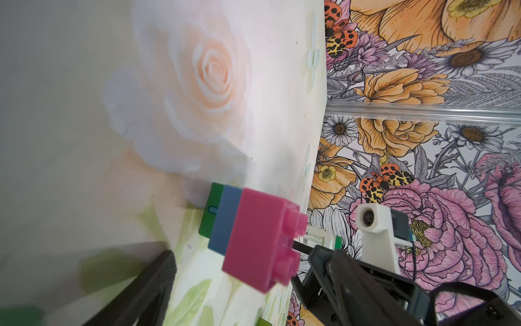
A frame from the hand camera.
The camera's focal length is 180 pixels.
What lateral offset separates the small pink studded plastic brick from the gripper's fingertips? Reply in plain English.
Roughly 0.1 inches to the right.
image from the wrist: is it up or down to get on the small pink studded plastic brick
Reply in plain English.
Up.
